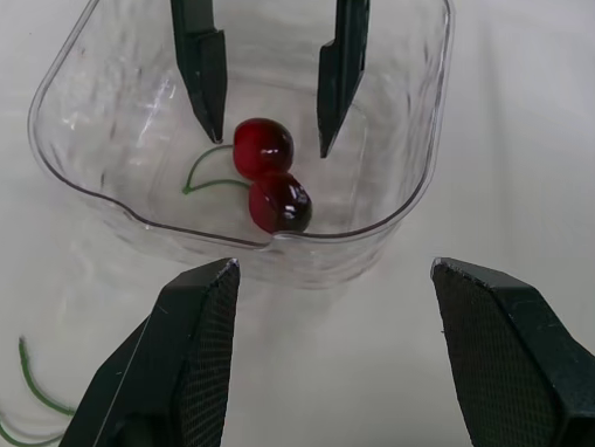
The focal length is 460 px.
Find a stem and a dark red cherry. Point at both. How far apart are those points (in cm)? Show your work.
Stem: at (34, 390), depth ≈ 19.7 cm
Dark red cherry: at (278, 200), depth ≈ 21.2 cm
Difference in the image plane ≈ 13.3 cm
Depth difference = 21.2 − 19.7 = 1.5 cm
Distance = √(difference in the image plane² + depth difference²) = √(13.3² + 1.5²) = 13.4 cm
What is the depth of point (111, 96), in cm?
25.3
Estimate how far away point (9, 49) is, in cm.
27.9
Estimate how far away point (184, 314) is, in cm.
7.0
